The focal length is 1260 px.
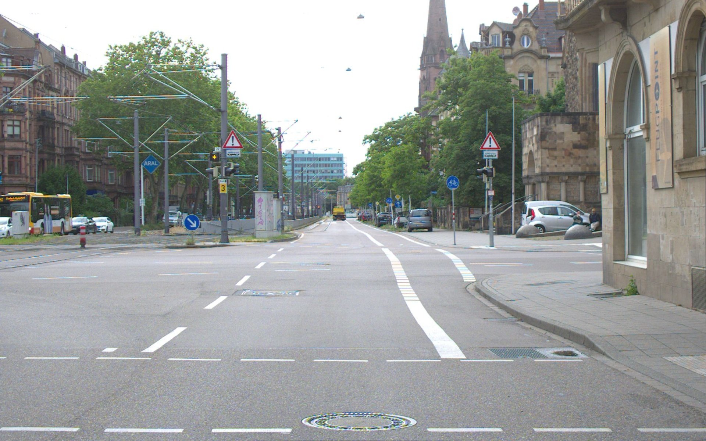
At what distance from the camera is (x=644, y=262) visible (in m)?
20.4

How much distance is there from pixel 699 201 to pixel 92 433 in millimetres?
10522

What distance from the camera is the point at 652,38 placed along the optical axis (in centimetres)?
1886

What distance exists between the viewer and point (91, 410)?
9.03 meters

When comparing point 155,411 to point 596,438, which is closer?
point 596,438

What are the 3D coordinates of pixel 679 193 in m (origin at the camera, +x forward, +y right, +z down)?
(17.46, 4.56, -0.32)

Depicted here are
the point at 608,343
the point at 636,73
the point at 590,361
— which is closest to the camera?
the point at 590,361

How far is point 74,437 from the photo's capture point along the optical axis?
26.2ft

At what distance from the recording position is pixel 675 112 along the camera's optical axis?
57.3ft

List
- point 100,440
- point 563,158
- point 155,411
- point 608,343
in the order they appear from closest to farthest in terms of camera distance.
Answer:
point 100,440, point 155,411, point 608,343, point 563,158

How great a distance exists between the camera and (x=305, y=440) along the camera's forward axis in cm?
797

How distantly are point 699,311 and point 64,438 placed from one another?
10584mm

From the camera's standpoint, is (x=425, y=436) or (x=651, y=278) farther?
(x=651, y=278)

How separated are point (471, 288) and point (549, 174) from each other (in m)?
49.2

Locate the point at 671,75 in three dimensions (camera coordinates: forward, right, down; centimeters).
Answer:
(1777, 452, -197)

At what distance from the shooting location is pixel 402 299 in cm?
2163

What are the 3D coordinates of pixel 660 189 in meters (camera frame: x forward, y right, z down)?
(18.53, 4.56, -0.39)

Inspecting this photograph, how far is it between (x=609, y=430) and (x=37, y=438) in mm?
3735

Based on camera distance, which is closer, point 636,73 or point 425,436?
point 425,436

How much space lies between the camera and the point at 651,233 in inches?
826

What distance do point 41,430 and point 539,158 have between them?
70022 millimetres

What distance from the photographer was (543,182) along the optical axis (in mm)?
77275

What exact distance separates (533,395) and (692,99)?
7.93 meters
